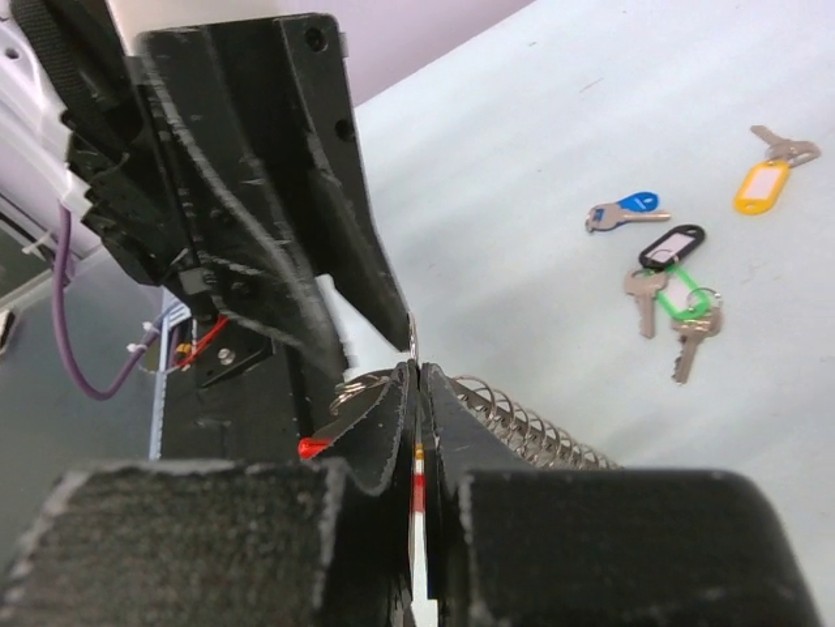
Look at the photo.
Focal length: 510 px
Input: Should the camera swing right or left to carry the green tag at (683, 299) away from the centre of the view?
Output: left
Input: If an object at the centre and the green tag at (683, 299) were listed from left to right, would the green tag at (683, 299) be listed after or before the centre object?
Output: after
